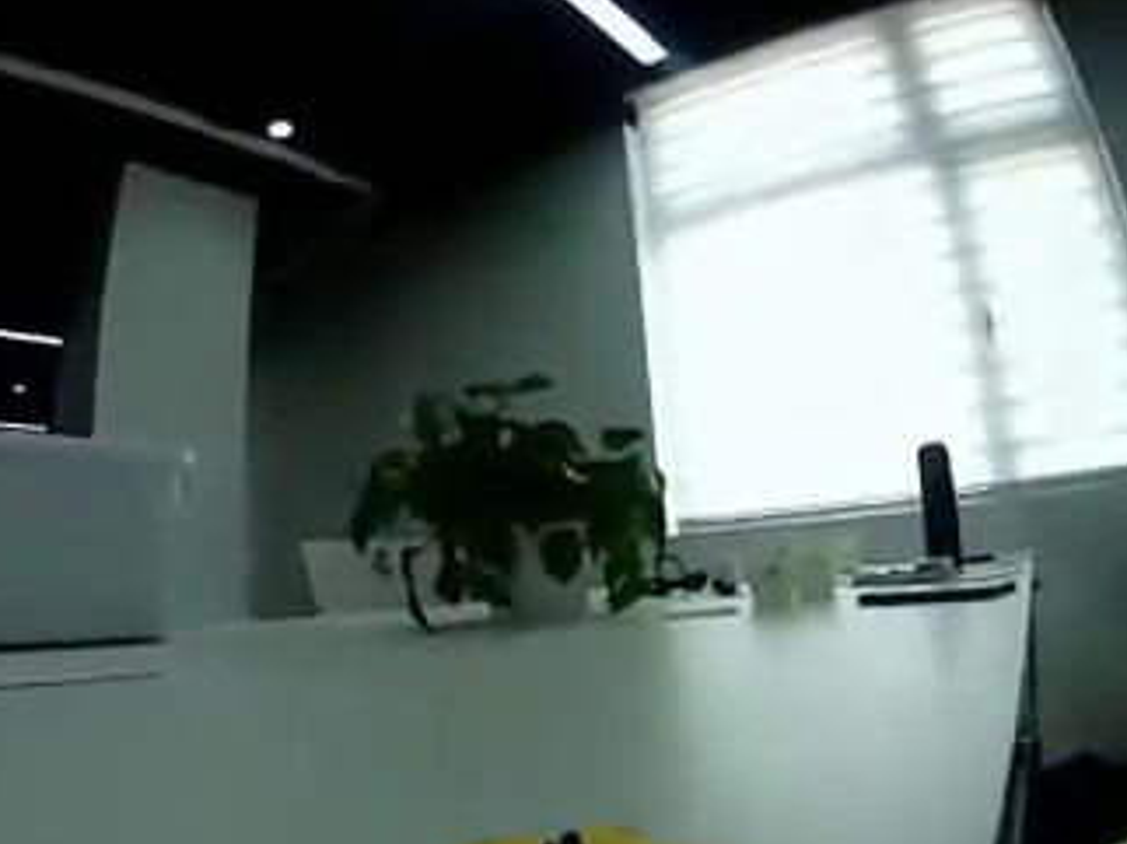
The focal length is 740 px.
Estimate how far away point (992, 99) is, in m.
1.872
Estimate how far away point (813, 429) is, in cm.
221.1
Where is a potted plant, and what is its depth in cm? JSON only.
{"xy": [519, 506], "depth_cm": 92.7}
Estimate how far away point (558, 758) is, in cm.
27.4
